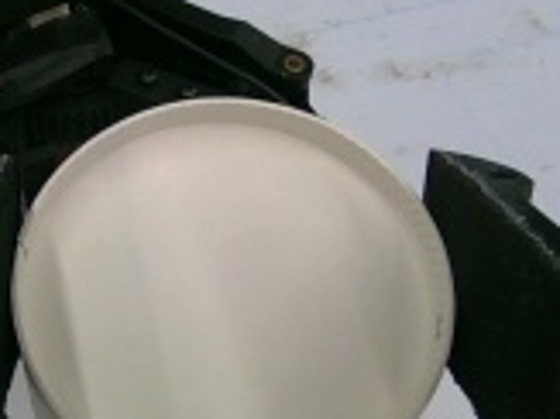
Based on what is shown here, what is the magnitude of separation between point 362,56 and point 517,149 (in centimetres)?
10.0

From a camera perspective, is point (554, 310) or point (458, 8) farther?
point (458, 8)

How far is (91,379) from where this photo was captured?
0.09 m

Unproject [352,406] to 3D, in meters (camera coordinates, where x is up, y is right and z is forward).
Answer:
(-0.023, 0.008, 0.087)

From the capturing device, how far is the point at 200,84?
178 mm

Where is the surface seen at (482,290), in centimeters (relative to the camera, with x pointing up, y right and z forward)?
(-1.0, 2.4, 9.5)

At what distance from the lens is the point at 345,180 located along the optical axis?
0.10 meters

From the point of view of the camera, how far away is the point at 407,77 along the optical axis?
1.383ft

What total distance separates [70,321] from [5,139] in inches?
3.45

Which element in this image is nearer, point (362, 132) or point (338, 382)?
point (338, 382)

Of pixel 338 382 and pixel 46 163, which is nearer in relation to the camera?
pixel 338 382

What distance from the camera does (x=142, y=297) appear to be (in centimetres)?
9.0

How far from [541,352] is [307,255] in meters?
0.03

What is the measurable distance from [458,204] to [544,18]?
0.40 meters

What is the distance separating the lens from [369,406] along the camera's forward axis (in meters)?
0.09

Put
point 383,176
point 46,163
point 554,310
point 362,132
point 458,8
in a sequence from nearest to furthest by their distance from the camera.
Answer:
point 554,310
point 383,176
point 46,163
point 362,132
point 458,8

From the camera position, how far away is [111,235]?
9.4 cm

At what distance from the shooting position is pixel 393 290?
0.10m

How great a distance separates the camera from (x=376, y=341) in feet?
0.30

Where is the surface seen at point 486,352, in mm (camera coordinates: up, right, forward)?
(-17, 24, 94)

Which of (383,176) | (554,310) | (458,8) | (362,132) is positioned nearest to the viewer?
(554,310)

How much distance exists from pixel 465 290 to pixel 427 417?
19.4cm

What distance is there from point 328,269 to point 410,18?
1.280 feet
